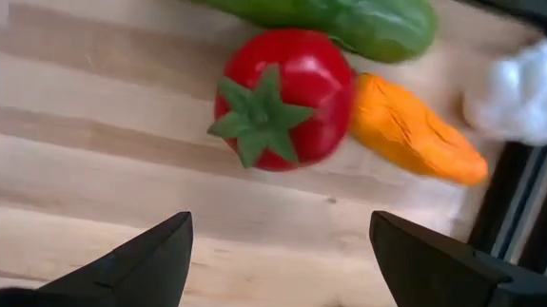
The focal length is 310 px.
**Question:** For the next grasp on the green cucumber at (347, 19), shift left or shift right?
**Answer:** right

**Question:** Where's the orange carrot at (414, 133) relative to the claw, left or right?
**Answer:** It's right for the orange carrot at (414, 133).

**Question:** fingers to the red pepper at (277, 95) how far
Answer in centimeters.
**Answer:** Roughly 5.3 cm.

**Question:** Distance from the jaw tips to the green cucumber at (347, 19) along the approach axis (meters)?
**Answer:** Roughly 0.075 m ahead of the tips.

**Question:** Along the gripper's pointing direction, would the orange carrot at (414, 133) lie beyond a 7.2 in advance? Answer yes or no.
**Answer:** no

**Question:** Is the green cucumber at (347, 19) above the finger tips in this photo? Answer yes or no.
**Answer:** Yes.

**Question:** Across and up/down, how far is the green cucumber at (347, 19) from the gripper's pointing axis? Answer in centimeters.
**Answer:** You'd move 3.4 cm to the right and 7.3 cm up.

